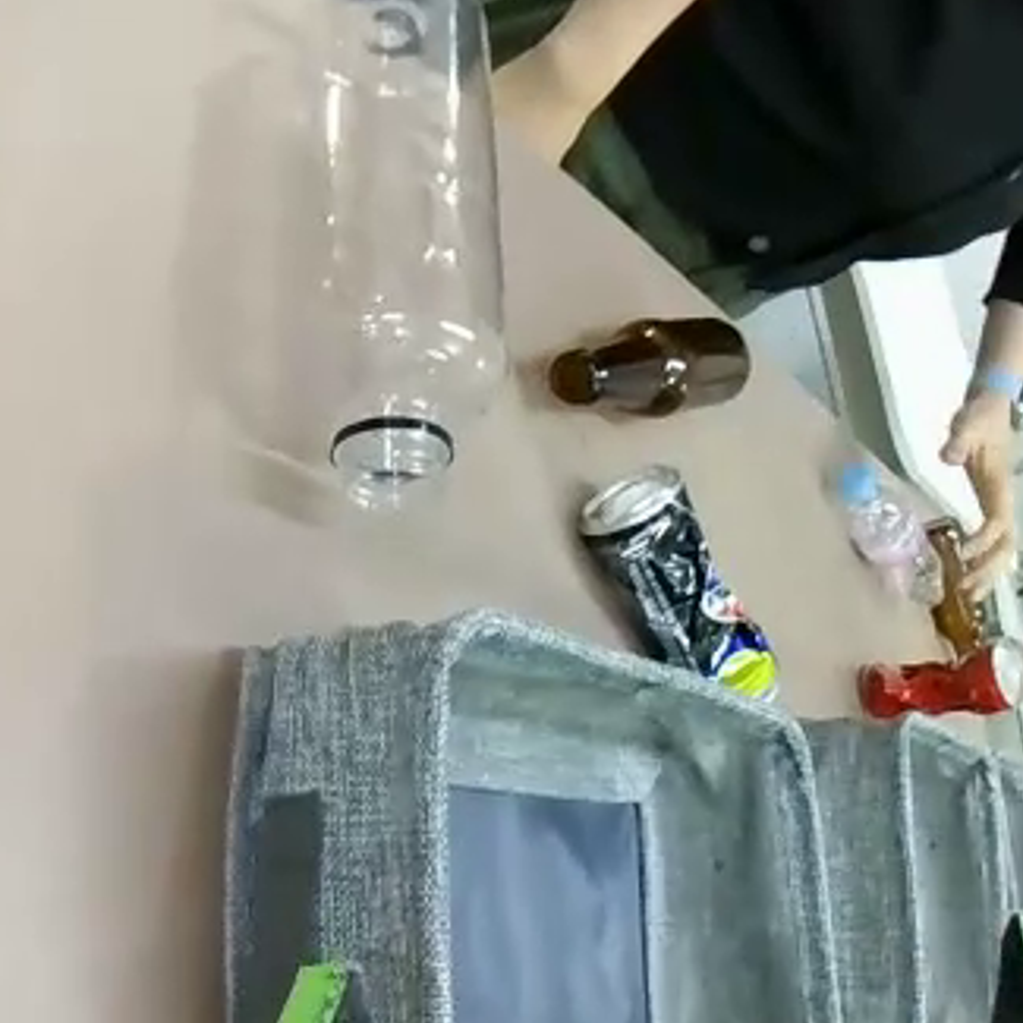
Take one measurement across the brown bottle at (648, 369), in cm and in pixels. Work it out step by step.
Actual size ~ 4.9 cm
Endpoints: (648, 322), (648, 413)
Size in pixels = 413 - 322 = 91 px
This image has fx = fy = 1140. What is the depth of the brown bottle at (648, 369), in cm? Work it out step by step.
Depth = focal length * actual size / size in pixels = 1140 * 4.9 / 91 = 61.4 cm
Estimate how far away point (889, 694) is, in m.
0.841
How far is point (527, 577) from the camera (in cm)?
50.9
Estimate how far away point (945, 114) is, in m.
0.690
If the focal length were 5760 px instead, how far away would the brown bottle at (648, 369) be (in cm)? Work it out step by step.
Depth = focal length * actual size / size in pixels = 5760 * 4.9 / 91 = 310.2 cm
